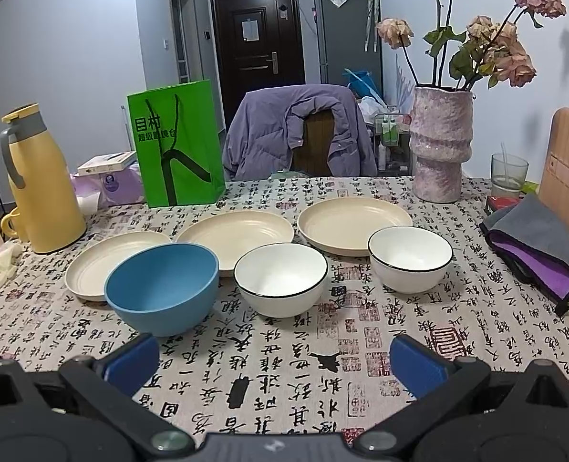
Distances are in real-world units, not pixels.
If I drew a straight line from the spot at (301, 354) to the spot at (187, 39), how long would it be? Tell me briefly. Estimated: 4.42 m.
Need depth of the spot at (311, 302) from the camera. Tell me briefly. Roughly 0.42 m.
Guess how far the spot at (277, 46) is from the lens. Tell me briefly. Somewhere near 4.52 m.
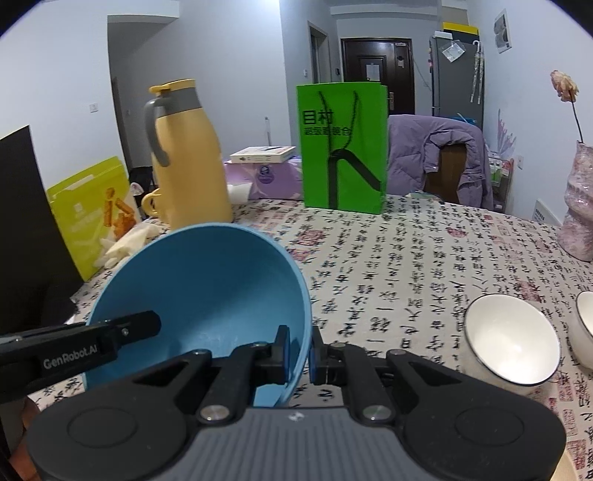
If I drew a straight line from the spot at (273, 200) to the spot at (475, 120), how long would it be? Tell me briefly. Estimated: 2.59 m.
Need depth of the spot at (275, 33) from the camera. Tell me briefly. Roughly 2.02 m.
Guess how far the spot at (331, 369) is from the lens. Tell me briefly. Somewhere near 0.09 m.
